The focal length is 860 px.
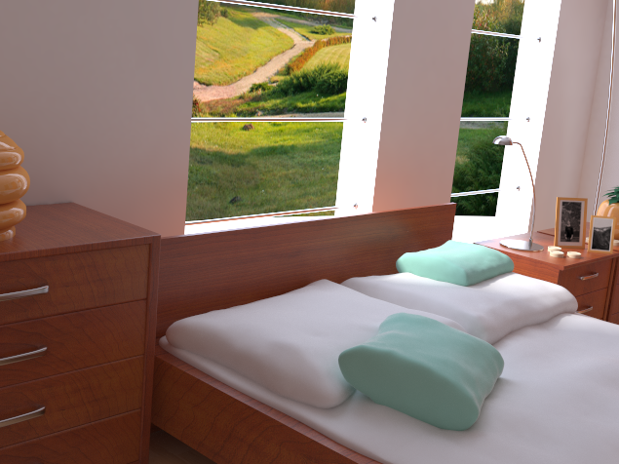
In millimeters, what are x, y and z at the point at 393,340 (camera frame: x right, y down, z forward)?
(197, 256, 2037)

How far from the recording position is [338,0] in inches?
216

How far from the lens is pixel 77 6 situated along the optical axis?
7.40 feet

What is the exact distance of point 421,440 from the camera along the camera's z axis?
1824 mm

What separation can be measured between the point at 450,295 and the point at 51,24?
1363mm

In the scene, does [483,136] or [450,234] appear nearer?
[450,234]

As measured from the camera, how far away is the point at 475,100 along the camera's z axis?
6.07 m

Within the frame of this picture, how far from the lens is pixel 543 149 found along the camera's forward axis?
13.6ft

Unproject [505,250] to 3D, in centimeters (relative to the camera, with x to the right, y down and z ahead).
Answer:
(72, 7, 316)

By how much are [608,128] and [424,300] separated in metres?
2.01

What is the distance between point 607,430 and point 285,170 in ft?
12.5

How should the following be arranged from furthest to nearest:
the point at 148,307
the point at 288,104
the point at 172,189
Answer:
the point at 288,104 → the point at 172,189 → the point at 148,307

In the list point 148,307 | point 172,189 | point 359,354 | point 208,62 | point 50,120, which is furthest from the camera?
point 208,62

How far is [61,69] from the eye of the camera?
2266mm

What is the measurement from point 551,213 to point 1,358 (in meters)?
3.12

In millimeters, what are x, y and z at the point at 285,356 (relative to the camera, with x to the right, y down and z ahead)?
(-57, 292, 2031)

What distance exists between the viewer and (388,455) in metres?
1.78

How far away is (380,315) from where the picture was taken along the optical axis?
2.41 metres

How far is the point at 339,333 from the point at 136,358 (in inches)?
20.2

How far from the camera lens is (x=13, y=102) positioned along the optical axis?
86.2 inches

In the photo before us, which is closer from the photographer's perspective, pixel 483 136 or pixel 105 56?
pixel 105 56

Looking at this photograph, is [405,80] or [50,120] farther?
[405,80]

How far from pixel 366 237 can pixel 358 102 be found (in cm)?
64
